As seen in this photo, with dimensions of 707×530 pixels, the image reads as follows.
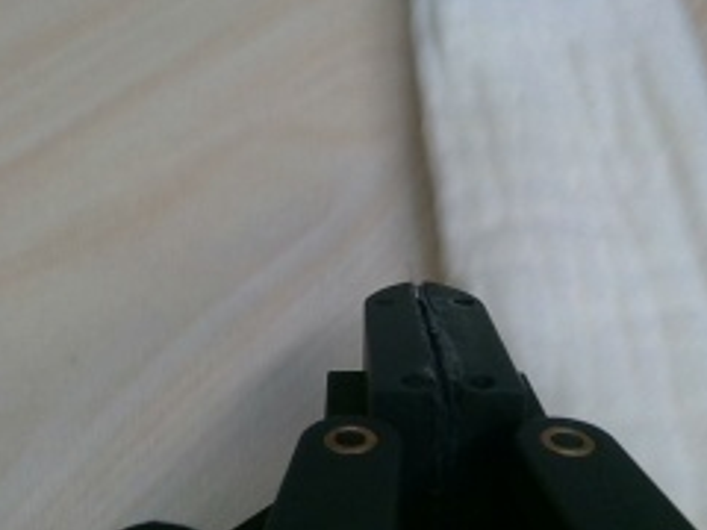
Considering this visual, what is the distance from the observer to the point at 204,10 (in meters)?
0.172

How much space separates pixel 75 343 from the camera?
126 mm

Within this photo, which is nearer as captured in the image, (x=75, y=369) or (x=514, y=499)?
(x=514, y=499)

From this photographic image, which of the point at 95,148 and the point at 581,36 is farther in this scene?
the point at 581,36

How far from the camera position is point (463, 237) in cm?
14.1

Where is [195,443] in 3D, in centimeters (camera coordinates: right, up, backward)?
(-2.9, -3.3, -11.8)

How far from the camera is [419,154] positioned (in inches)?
5.95

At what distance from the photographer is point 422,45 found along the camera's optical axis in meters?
0.168

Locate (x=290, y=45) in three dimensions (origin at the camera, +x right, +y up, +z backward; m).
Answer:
(-0.016, 0.056, -0.166)

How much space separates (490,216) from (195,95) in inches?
3.01

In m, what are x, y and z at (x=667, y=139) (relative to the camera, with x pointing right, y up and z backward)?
(0.076, 0.030, -0.156)

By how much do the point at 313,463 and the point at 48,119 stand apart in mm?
122

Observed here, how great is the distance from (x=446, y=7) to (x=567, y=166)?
5.8cm

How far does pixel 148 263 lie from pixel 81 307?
0.016m

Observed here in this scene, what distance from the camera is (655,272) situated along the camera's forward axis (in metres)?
0.138

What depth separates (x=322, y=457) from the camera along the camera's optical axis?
2.66 inches

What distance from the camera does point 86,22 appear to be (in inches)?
6.61

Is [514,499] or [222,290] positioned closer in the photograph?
[514,499]

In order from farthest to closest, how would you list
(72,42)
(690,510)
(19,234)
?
(72,42) > (19,234) > (690,510)

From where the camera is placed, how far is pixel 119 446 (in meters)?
0.117

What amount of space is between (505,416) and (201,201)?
0.297 ft

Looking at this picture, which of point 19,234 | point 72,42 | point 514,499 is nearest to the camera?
point 514,499
